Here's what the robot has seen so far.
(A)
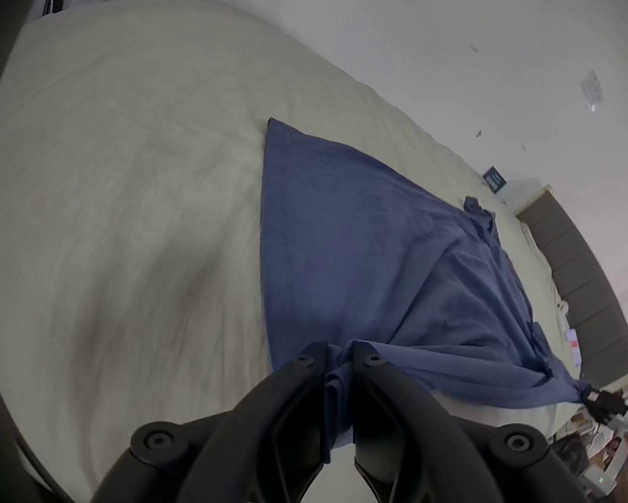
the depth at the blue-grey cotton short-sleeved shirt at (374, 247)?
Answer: 22 centimetres
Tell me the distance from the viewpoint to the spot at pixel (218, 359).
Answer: 12 centimetres
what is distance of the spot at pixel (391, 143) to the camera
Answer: 45 centimetres
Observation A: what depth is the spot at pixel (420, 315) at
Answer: 19 centimetres
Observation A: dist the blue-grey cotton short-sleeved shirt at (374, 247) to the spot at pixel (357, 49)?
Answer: 101 centimetres
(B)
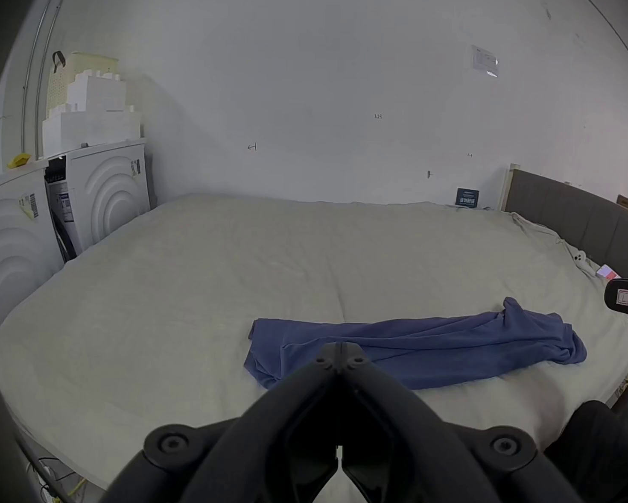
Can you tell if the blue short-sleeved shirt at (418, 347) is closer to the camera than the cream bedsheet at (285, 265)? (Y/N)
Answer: Y
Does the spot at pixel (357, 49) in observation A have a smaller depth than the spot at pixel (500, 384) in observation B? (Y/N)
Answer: N
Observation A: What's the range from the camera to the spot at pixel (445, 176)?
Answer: 57 centimetres
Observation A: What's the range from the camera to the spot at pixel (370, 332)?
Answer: 16 centimetres
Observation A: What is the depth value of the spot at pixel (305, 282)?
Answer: 17 centimetres
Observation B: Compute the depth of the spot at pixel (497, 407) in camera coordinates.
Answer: 24 centimetres
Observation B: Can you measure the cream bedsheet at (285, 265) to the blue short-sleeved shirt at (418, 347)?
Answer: 37 centimetres
